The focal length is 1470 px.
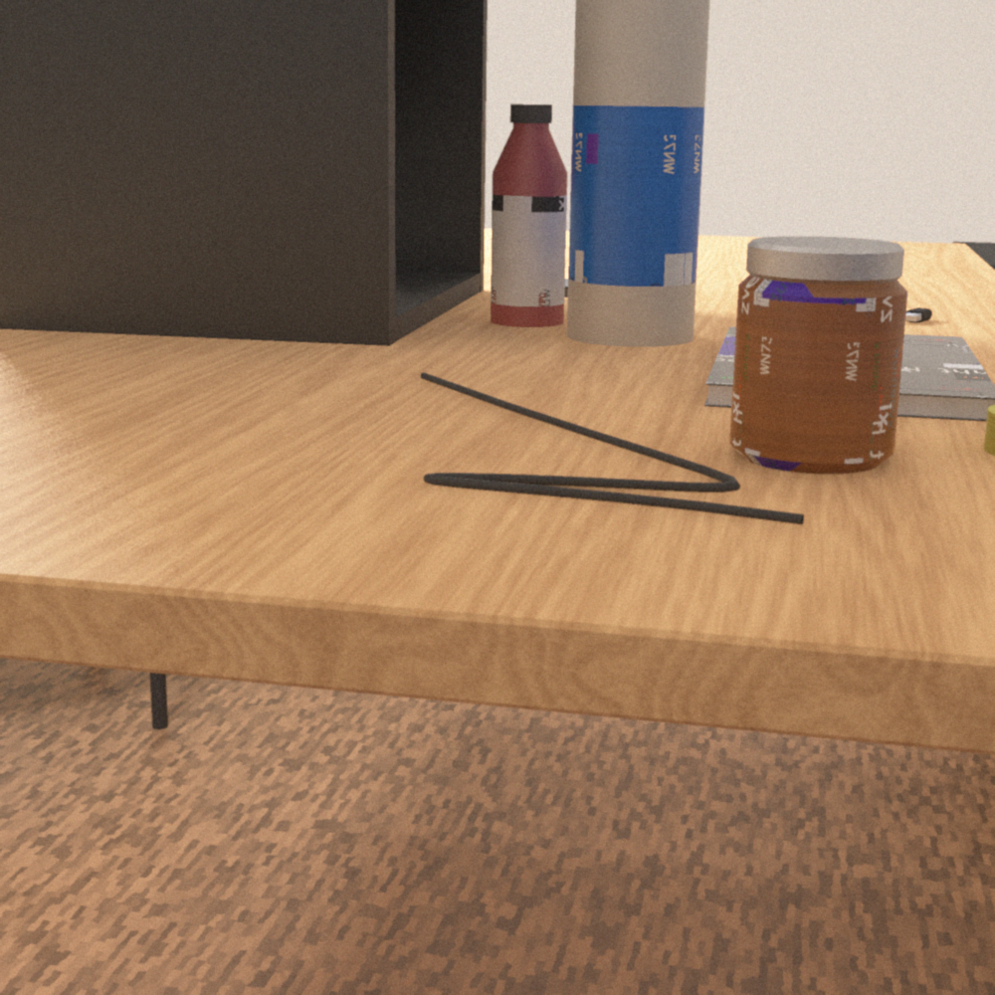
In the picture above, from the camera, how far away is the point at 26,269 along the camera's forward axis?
1.00 metres

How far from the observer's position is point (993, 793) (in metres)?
2.39

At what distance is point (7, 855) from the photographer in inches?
84.45

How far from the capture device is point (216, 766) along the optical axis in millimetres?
2444

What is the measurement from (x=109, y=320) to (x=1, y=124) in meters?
0.15

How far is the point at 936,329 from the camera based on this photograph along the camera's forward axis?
3.538ft

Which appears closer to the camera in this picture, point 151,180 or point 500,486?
point 500,486

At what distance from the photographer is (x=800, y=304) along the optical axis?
616mm

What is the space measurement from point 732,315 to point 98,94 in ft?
1.62

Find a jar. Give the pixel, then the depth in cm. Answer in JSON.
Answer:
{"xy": [818, 353], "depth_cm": 61.8}

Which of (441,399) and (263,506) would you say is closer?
(263,506)

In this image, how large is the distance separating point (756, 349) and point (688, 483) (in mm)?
74

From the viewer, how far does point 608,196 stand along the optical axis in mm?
958

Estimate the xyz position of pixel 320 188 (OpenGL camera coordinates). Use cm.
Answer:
(-11.4, 20.0, -94.8)

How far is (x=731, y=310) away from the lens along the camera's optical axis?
116.6 centimetres

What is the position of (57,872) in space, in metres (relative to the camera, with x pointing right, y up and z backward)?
(-0.630, -0.536, -2.100)

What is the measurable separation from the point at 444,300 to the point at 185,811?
4.591 feet

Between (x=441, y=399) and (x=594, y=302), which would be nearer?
(x=441, y=399)
